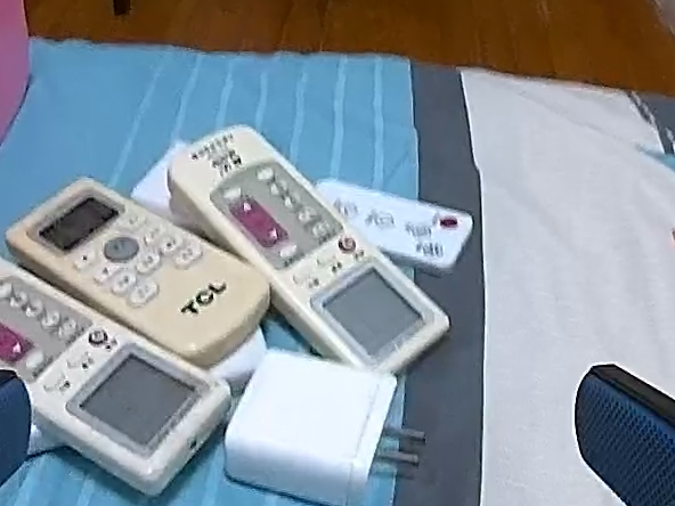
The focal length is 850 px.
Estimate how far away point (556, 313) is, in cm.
37.2
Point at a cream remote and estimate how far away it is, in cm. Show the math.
Location: (339, 287)
Edge pixels: (189, 145), (411, 361)
Span in pixels = √((411 − 189)² + (361 − 145)²) = 310 px
Actual span ≈ 14.2 cm
Depth = focal length × actual span ÷ span in pixels = 850 × 14.2 ÷ 310 = 38.9 cm
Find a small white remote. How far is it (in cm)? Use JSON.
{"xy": [427, 236], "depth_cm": 40.6}
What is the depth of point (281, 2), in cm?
151.8
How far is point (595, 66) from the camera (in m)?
1.419
